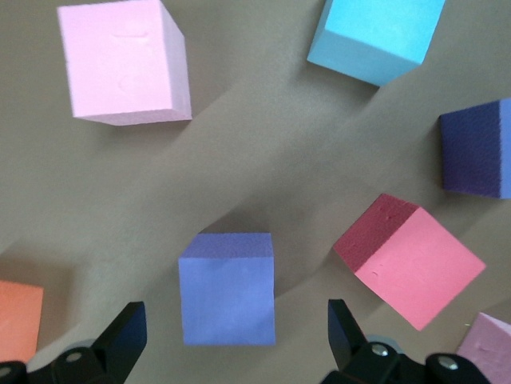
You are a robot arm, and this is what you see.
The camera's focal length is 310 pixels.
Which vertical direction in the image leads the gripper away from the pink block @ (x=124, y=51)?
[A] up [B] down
[B]
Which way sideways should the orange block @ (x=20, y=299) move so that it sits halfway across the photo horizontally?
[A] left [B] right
[B]
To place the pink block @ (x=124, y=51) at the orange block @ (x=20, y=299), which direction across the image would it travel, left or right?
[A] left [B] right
[A]
